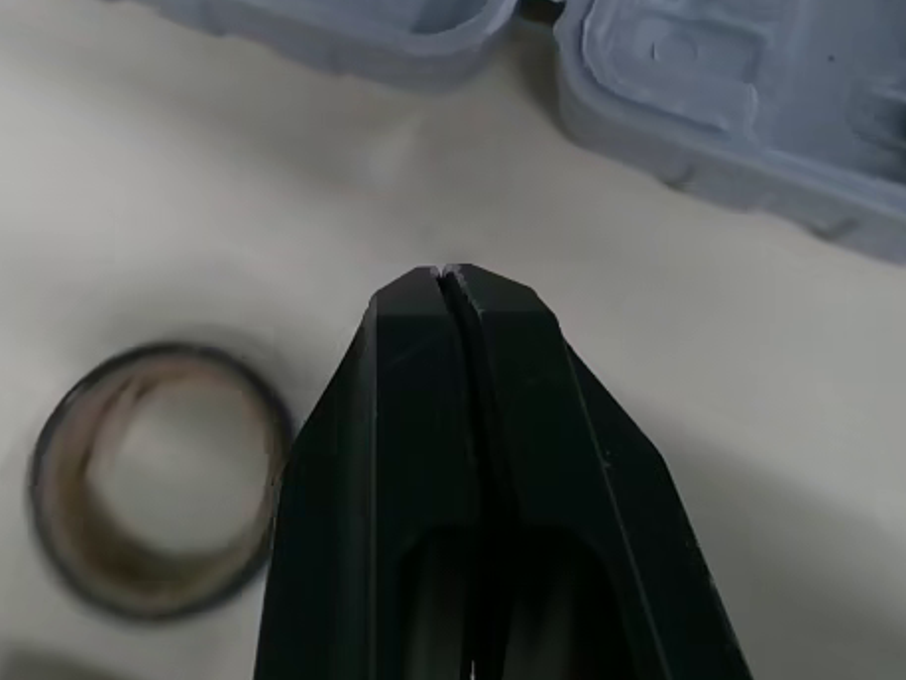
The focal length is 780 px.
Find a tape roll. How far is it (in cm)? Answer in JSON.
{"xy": [157, 472], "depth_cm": 13.0}
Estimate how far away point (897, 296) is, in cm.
12.8
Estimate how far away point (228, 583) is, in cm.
11.8
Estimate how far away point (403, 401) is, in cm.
6.5
